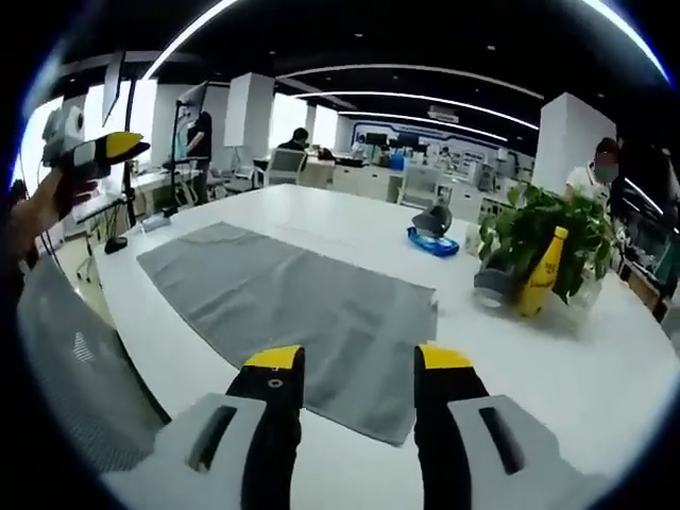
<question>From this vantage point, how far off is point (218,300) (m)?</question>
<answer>0.338</answer>
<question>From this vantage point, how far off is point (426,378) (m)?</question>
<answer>0.078</answer>
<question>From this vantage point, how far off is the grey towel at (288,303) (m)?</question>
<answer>0.368</answer>
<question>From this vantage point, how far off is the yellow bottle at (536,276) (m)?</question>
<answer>0.345</answer>
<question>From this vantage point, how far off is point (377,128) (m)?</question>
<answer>5.460</answer>
